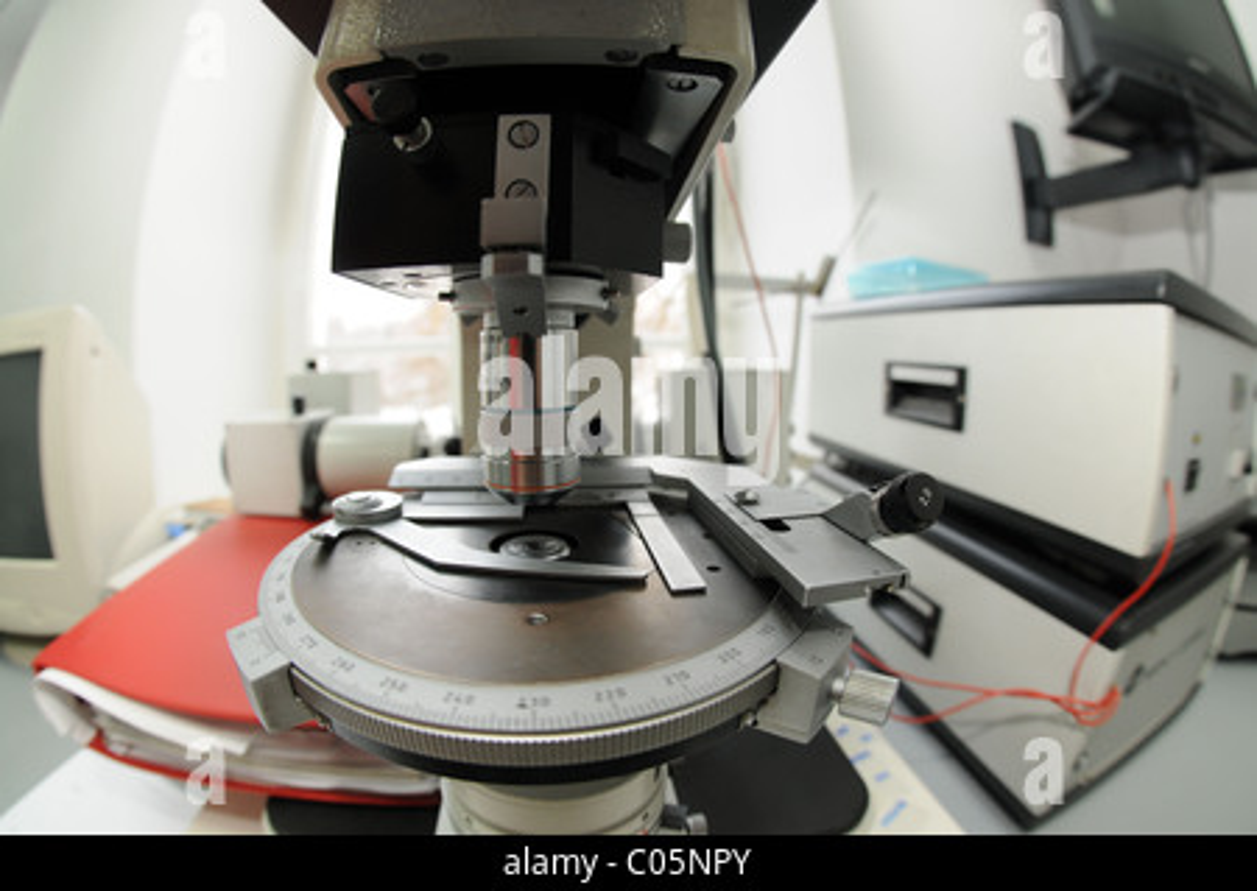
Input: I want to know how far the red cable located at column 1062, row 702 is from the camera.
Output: Roughly 34.1 cm from the viewpoint.
